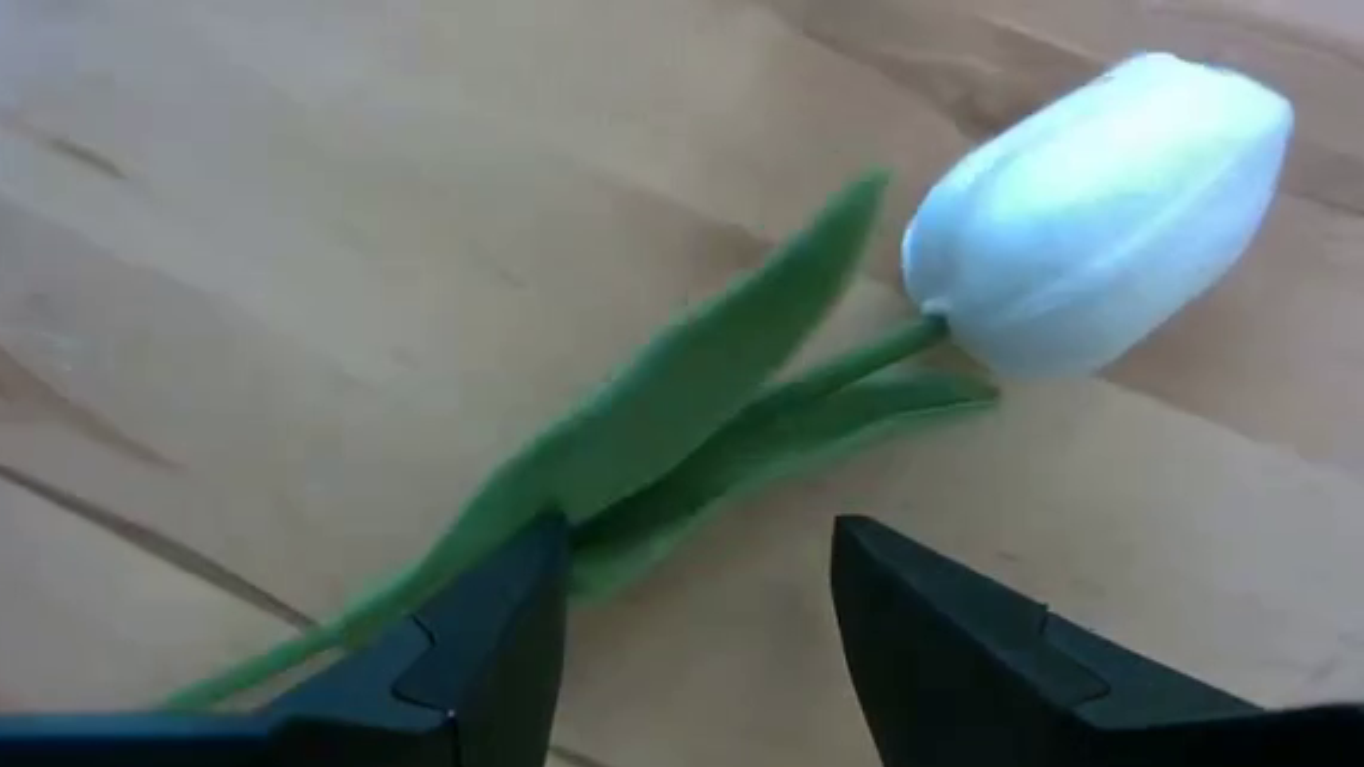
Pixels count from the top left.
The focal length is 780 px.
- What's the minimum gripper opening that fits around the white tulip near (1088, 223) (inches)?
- Approx. 1.1in.
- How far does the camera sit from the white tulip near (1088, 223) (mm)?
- Approx. 88mm.
